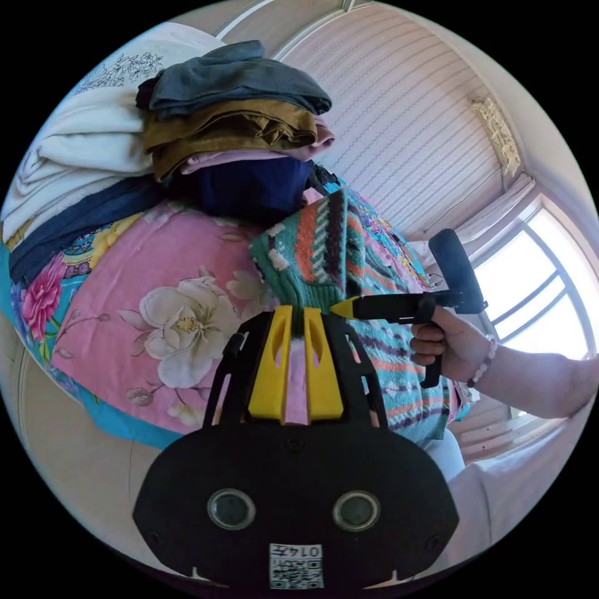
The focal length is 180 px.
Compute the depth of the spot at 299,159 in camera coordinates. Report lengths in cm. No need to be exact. That's 27 cm.
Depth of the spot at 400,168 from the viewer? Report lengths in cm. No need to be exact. Its depth is about 150 cm.
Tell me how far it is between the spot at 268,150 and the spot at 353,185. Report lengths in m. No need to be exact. approx 2.07 m
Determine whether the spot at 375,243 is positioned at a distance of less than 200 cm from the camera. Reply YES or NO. YES
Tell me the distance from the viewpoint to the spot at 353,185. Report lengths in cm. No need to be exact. Roughly 178 cm.
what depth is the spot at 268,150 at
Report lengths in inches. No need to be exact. The spot at 268,150 sits about 9 in away.
